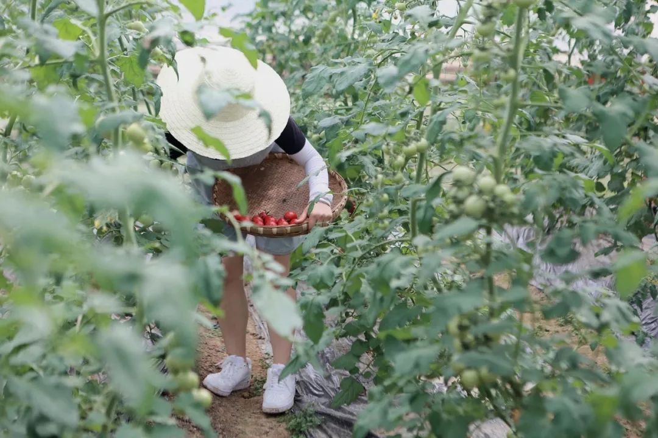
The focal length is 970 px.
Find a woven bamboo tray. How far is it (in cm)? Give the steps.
Pixel: (277, 193)
Opposite edges: (212, 191), (345, 196)
Size in the image = √((345 - 212)² + (196 - 191)²) = 133 px
True size ≈ 45.1 cm
Distance from the camera = focal length × true size / size in the image = 970 × 45.1 / 133 = 328.9 cm
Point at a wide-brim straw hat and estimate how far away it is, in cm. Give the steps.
Pixel: (232, 115)
Opposite edges: (157, 79), (286, 121)
Size in the image = √((286 - 157)² + (121 - 79)²) = 136 px
True size ≈ 40.3 cm
Distance from the camera = focal length × true size / size in the image = 970 × 40.3 / 136 = 287.4 cm
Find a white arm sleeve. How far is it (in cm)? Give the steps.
Pixel: (314, 173)
Opposite edges: (304, 143), (328, 205)
Size in the image = √((328 - 304)² + (205 - 143)²) = 66 px
True size ≈ 20.4 cm
Distance from the camera = focal length × true size / size in the image = 970 × 20.4 / 66 = 299.8 cm
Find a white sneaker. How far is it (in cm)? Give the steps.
Pixel: (278, 391)
Opposite edges: (276, 413), (280, 364)
Size in the image = √((280 - 276)² + (413 - 364)²) = 49 px
True size ≈ 15.9 cm
Distance from the camera = focal length × true size / size in the image = 970 × 15.9 / 49 = 314.8 cm
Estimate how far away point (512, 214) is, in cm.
197.5
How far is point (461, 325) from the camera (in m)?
1.989
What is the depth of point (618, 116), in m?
2.037
